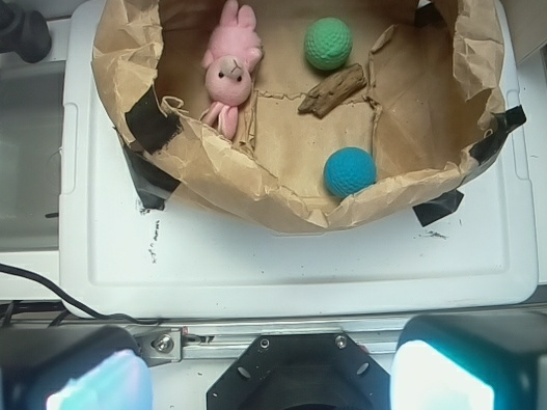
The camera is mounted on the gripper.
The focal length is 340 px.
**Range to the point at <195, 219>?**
Around 289 millimetres

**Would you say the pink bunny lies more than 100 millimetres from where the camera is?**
Yes

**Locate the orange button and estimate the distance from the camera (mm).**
I don't see any orange button in this image.

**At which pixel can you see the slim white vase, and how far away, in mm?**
I can't tell, because I don't see any slim white vase.

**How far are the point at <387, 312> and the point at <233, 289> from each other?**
Around 130 millimetres

